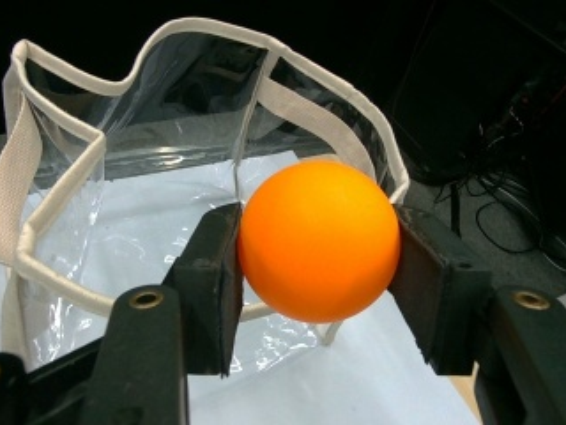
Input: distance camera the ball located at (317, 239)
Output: 8.3 centimeters.
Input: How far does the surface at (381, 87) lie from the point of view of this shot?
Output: 142.1 centimeters.
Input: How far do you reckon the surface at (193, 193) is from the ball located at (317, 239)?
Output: 38.8 centimeters.
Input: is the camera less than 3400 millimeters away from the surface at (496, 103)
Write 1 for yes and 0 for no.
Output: 1
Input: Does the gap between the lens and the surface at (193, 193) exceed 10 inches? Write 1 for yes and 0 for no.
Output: 1
